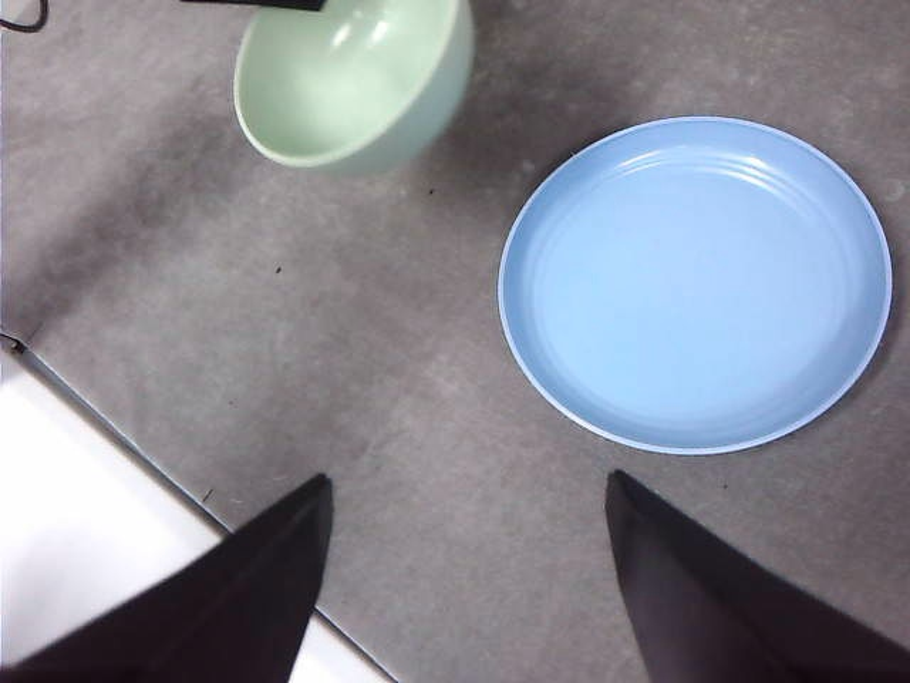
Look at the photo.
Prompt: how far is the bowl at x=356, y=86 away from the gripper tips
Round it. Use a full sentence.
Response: The Euclidean distance from the gripper fingertips to the bowl is 32 cm.

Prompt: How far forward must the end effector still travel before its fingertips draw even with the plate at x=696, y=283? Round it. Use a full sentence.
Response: The remaining forward travel before the fingers are even with the plate is 25 cm.

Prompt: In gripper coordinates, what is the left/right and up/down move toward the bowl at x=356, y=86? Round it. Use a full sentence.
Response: In the gripper's frame, pointing the fingers straight at the bowl at x=356, y=86 calls for a shift of 7 cm to the left and 7 cm up.

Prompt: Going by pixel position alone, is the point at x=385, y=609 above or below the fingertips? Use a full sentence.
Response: The point at x=385, y=609 appears below the fingertips in the camera image.

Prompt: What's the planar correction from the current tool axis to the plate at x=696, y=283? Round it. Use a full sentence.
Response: Aligning the claw with the plate at x=696, y=283 in the gripper's own frame takes 13 cm to the right and 3 cm down.

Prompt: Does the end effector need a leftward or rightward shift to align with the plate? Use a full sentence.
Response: To grasp the plate, the jaws have to slide right.

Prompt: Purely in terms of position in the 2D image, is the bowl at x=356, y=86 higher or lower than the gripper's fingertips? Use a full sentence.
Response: In the 2D image, the bowl at x=356, y=86 appears higher than the gripper's fingertips.

